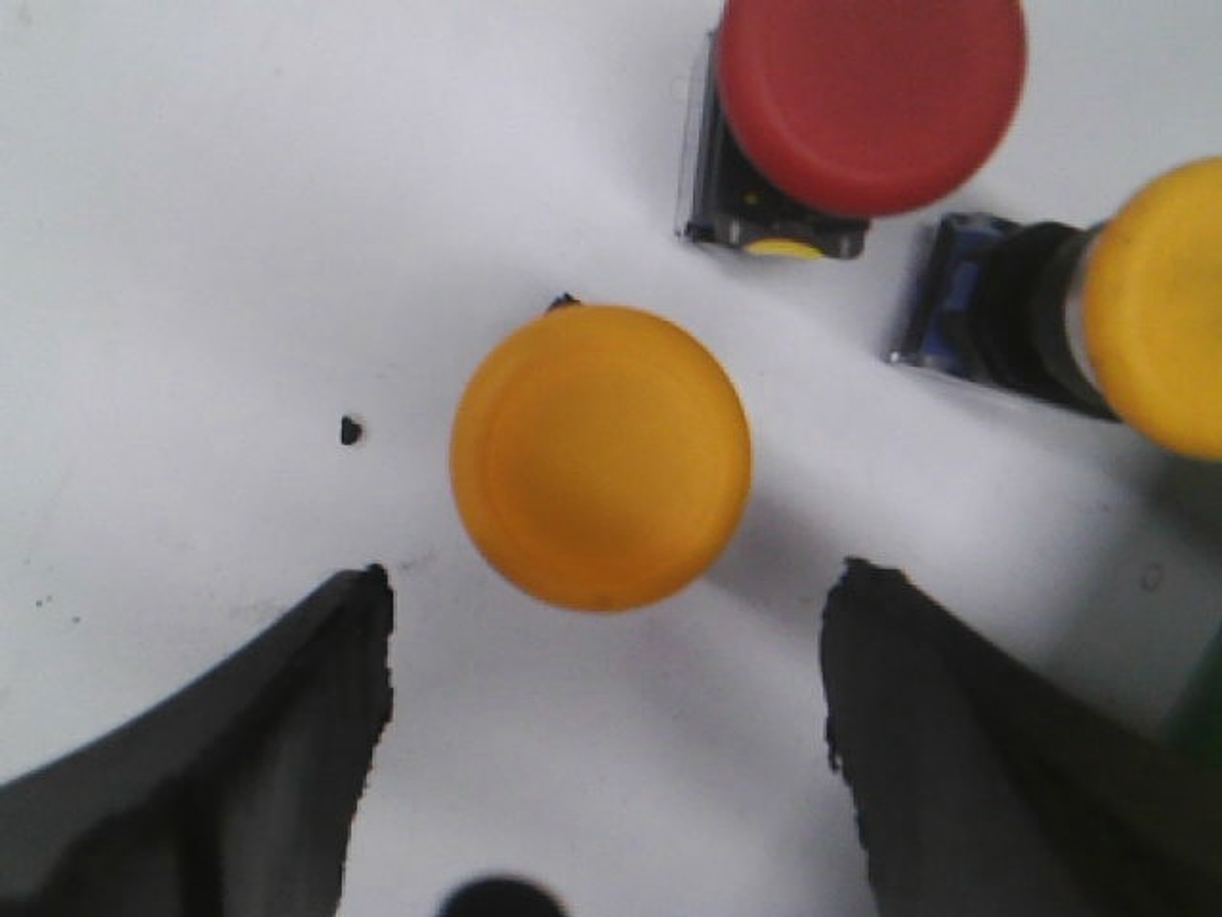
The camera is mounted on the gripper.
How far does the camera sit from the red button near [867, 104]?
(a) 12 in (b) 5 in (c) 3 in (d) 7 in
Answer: (b) 5 in
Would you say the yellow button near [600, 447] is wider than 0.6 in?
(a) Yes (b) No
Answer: (a) Yes
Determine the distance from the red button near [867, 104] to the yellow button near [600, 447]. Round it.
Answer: 2 in
